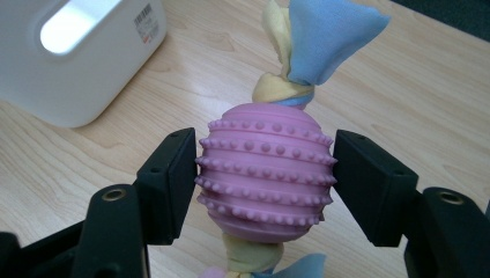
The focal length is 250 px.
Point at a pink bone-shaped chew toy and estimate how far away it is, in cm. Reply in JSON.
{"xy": [266, 180], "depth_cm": 7.2}
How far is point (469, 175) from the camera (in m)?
0.240
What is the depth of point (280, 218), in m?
0.070
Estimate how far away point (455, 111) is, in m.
0.264
